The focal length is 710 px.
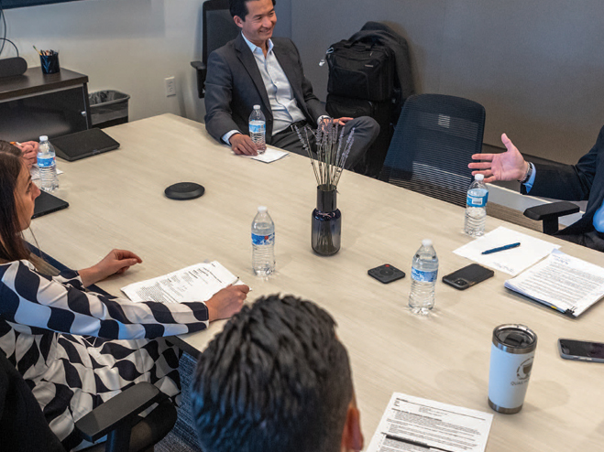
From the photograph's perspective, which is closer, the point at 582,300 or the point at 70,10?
the point at 582,300

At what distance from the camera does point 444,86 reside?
4.31 metres

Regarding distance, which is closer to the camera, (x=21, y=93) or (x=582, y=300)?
(x=582, y=300)

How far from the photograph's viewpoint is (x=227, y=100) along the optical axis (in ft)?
11.4

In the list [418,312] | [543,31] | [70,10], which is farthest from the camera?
[70,10]

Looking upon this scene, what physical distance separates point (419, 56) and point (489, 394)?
3.19 meters

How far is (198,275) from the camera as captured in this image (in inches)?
81.0

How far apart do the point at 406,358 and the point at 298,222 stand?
834 mm

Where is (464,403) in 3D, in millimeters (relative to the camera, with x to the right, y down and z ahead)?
(353, 386, 1548)

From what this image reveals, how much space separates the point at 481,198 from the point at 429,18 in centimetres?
232

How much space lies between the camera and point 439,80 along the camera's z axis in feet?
14.2

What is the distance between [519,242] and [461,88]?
7.11 ft

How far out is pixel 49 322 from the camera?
1.63 meters

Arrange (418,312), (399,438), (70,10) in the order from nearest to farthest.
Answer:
1. (399,438)
2. (418,312)
3. (70,10)

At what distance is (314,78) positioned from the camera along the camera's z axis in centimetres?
503

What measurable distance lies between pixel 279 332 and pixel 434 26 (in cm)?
361

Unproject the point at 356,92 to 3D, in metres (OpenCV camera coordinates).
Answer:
(0.34, -0.84, 4.44)

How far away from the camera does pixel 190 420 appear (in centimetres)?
241

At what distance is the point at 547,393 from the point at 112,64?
12.9ft

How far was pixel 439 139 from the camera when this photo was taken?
9.62ft

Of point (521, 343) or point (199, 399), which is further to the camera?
point (521, 343)

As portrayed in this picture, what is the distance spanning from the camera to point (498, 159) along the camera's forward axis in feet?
8.54

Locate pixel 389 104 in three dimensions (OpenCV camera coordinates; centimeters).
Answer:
(56, -77, 451)
